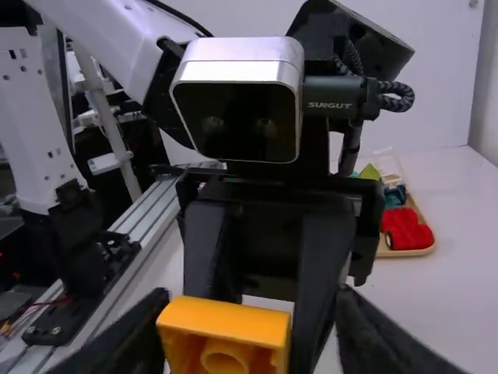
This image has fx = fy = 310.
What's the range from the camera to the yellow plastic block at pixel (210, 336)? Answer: around 8.2 centimeters
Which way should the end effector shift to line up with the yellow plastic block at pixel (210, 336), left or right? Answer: left
